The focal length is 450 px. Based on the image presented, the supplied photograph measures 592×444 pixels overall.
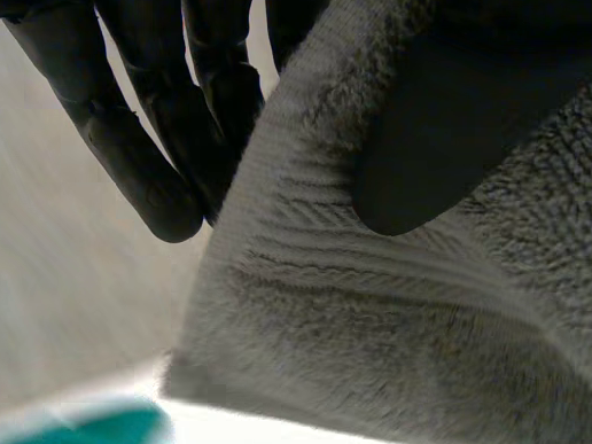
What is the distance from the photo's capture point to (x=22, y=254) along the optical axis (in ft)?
1.731

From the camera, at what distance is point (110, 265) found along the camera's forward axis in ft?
1.823

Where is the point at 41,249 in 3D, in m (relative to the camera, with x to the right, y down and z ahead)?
(-0.308, 0.033, 0.533)

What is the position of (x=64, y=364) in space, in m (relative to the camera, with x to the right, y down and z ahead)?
(-0.294, 0.181, 0.554)

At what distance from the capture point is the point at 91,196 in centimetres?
54.0

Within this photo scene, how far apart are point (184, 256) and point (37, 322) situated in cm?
19.7

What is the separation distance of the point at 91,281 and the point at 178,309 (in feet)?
0.373

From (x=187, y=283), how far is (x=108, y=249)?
0.108 meters

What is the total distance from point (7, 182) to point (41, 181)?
0.123 feet

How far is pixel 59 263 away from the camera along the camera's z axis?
540mm

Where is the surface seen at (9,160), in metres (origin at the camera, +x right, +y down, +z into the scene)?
(-0.332, -0.072, 0.512)

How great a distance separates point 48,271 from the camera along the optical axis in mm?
538

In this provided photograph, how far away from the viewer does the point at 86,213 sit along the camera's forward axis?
1.775 ft

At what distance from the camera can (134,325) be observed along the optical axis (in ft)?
1.874

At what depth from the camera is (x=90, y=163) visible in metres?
0.534

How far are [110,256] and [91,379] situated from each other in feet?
0.538

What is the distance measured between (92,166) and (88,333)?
0.210 m

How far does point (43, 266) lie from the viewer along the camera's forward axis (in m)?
0.536
